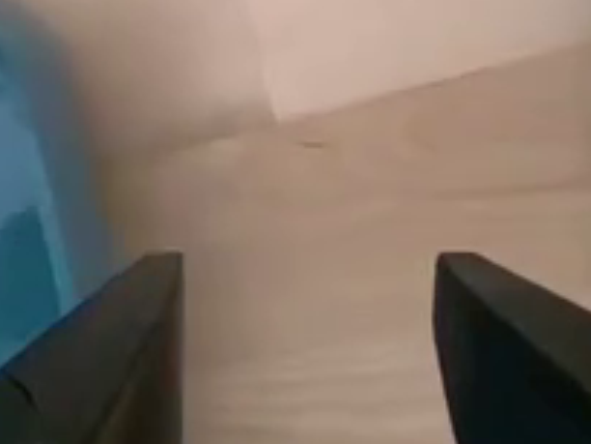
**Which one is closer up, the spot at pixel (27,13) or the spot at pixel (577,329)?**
It looks like the spot at pixel (577,329) is nearer.

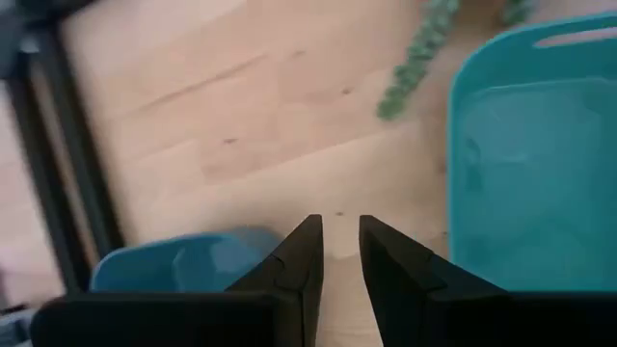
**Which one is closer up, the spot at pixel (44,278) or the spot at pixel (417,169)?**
It looks like the spot at pixel (417,169) is nearer.

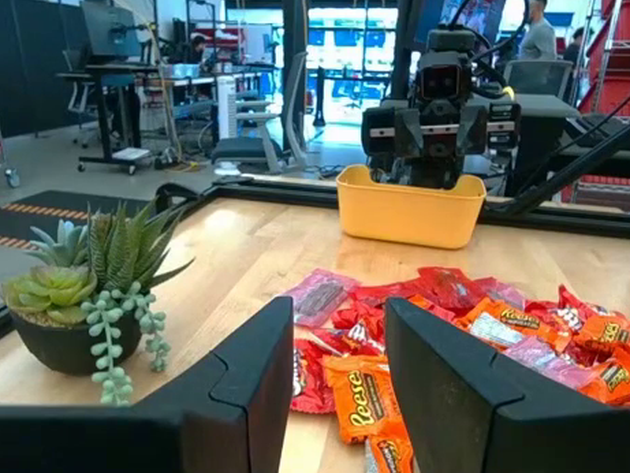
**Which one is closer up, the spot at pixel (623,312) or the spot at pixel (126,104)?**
It looks like the spot at pixel (623,312) is nearer.

